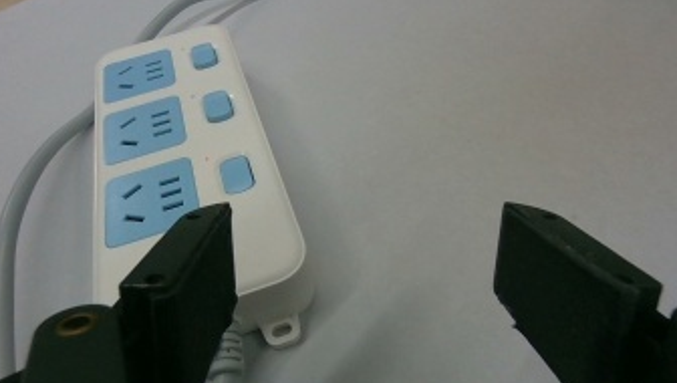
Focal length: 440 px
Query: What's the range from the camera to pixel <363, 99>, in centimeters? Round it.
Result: Roughly 23 centimeters.
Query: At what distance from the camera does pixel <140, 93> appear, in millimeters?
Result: Roughly 203 millimeters.
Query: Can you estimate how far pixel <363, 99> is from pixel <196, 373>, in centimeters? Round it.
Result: Roughly 18 centimeters.
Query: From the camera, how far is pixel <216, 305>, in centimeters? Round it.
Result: Roughly 8 centimeters.
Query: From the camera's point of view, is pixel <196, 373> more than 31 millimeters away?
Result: Yes.
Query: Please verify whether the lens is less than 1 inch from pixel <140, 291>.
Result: No.
